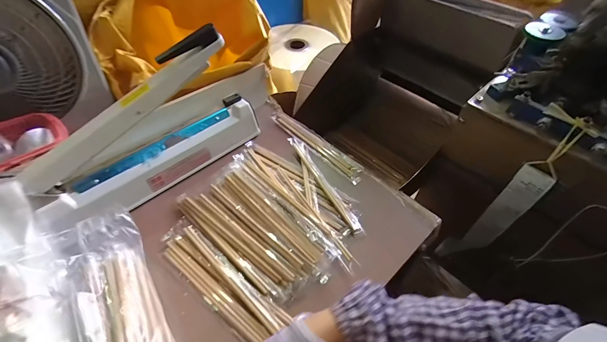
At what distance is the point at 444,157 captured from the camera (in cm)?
66.5

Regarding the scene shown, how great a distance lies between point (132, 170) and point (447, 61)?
0.69m

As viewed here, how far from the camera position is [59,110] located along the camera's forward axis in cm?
62.1

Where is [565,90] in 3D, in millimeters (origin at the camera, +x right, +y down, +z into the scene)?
(525, -161, 601)

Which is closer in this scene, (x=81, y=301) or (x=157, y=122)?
(x=81, y=301)

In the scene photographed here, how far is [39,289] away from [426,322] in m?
0.45

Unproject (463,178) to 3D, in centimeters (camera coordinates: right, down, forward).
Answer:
(35.1, 1.6, 65.8)

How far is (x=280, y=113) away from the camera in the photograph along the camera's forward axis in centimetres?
73.6

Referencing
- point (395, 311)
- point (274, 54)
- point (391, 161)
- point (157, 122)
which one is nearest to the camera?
point (395, 311)

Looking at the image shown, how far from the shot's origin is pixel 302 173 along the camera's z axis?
1.994ft

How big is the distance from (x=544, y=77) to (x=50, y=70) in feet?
3.04

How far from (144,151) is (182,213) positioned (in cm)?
13.1

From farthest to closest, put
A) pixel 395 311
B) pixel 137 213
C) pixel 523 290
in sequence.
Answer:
pixel 523 290 > pixel 137 213 > pixel 395 311

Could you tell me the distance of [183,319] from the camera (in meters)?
0.43

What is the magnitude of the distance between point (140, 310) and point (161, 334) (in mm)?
41

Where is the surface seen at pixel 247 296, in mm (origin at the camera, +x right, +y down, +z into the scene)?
(-84, 187, 448)

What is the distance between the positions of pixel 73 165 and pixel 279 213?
0.34 meters

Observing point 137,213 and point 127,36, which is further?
point 127,36

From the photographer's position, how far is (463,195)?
2.245ft

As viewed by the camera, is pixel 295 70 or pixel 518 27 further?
pixel 295 70

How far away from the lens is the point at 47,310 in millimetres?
351

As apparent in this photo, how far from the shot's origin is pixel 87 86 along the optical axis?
611mm

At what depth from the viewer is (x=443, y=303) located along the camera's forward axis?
1.040 feet
